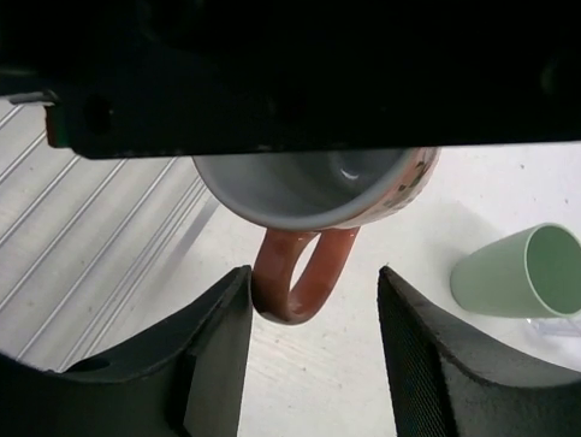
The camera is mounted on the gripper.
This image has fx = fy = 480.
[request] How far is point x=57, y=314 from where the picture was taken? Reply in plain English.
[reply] Maybe 12.8 in.
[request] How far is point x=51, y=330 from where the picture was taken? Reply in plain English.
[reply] Maybe 12.7 in.
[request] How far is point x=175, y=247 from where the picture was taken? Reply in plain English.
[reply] Maybe 14.4 in.
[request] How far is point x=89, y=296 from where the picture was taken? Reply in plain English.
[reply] Maybe 13.2 in.
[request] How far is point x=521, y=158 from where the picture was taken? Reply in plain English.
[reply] Maybe 21.5 in.
